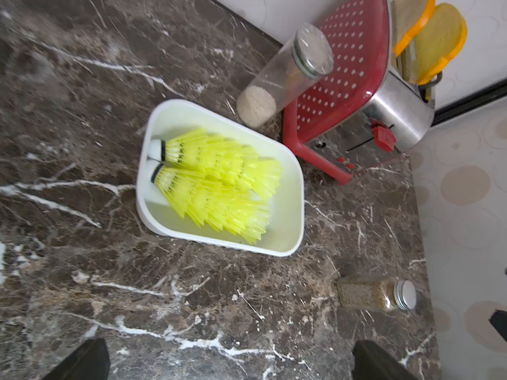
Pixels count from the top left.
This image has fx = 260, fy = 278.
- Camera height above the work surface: 13 inches.
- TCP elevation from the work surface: 10 inches.
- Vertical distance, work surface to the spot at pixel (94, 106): 0 inches.
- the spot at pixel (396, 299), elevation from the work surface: 4 inches.
